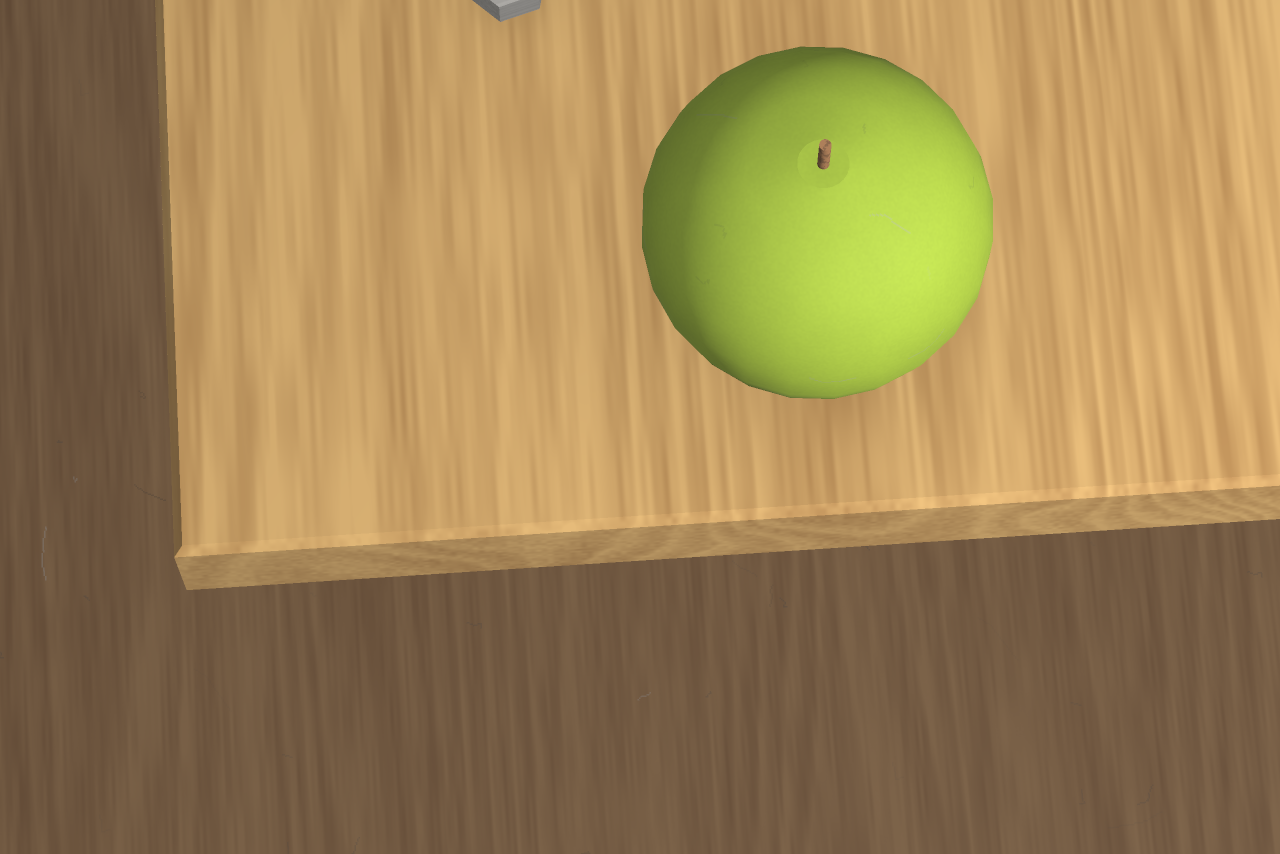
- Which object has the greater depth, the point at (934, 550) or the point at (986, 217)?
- The point at (934, 550), it's more distant.
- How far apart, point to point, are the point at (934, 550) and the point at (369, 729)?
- They're about 0.24 m apart.
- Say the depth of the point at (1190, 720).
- Estimated at 1.69 m.
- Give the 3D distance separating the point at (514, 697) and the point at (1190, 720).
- 0.27 m or so.
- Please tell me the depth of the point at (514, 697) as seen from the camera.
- Roughly 1.70 m from the viewpoint.
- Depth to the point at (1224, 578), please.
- Its depth is about 1.71 m.
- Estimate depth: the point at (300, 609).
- Its depth is about 1.71 m.
